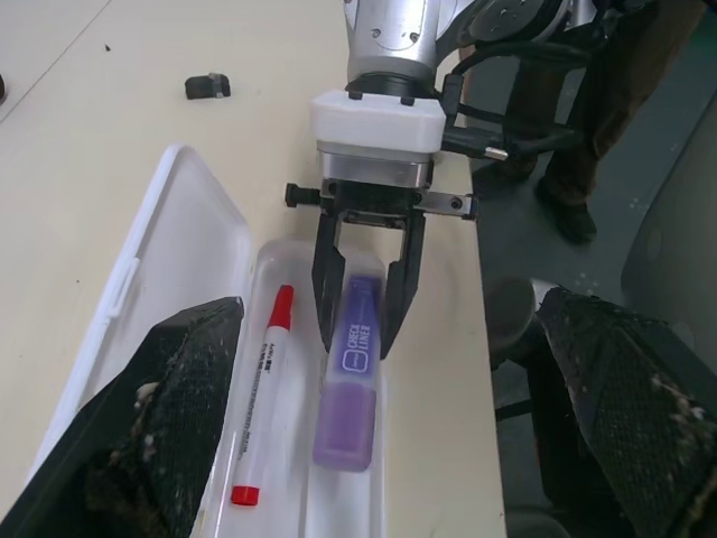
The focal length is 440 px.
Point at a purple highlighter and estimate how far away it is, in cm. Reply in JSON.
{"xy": [347, 408], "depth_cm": 23.1}
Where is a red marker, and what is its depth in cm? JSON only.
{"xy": [254, 445], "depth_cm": 23.1}
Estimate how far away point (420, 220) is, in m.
0.218
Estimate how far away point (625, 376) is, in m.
0.071
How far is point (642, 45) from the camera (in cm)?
90.4
